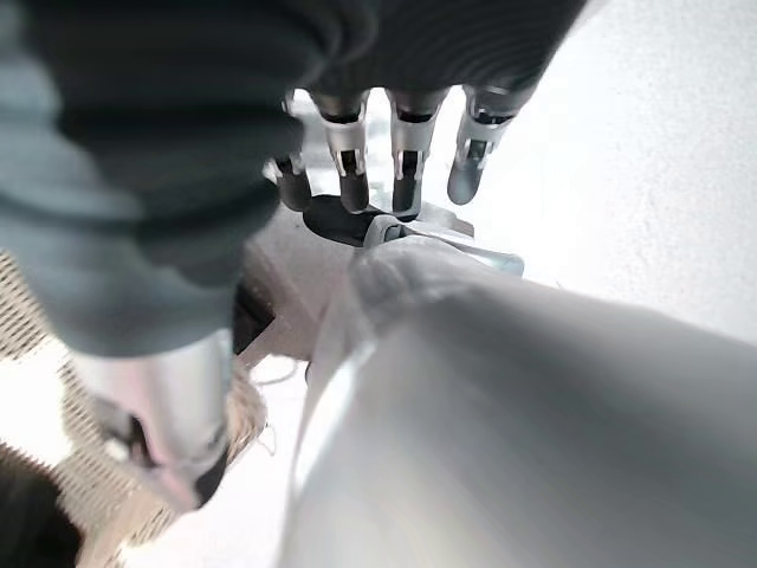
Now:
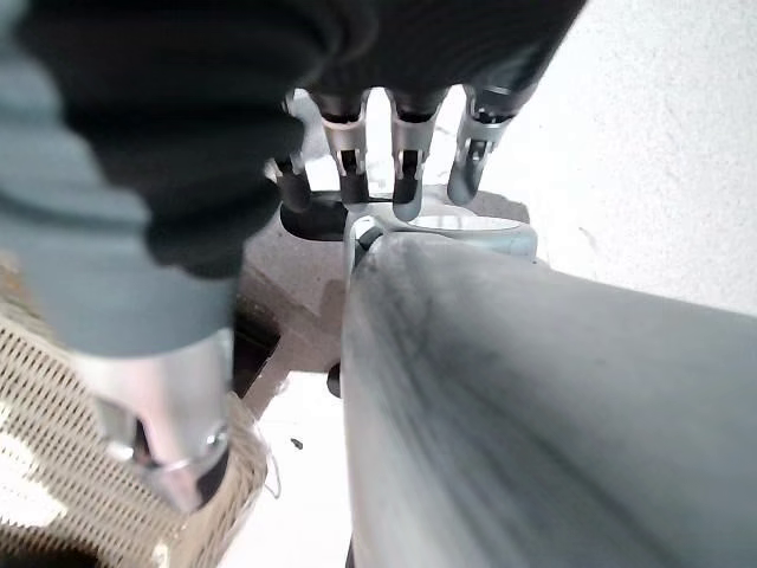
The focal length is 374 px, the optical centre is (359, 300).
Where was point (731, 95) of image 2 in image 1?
[704, 200]
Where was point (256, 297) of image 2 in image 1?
[261, 279]
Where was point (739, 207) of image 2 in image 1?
[692, 296]
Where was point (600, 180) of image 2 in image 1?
[582, 246]
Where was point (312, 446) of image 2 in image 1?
[279, 427]
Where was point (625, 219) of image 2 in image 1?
[595, 284]
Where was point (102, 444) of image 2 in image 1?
hidden
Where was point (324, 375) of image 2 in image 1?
[306, 364]
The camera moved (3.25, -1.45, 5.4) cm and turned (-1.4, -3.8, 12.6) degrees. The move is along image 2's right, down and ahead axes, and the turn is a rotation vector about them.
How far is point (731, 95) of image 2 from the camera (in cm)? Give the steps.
Match in image 1: (704, 200)
Lens distortion: small
Corrected for the turn = (704, 200) rotated by (1.4, 3.8, -12.6) degrees = (722, 102)
Parallax in x = 722 - 731 = -9 px, too small to triangulate
Estimated depth ≈ 48.6 cm
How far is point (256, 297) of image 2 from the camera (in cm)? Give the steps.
Match in image 1: (261, 279)
Lens distortion: small
Corrected for the turn = (261, 279) rotated by (1.4, 3.8, -12.6) degrees = (284, 289)
Parallax in x = 284 - 256 = 28 px
Pixels from centre = 284 - 359 = -75 px
Depth = (focal length × move right - pixels from centre × move ahead) / parallax = (374 × 3.25 - (-75) × 5.4) / 28 = (1215.5 - (-405)) / 28 = 1620.5 / 28 = 57.9 cm
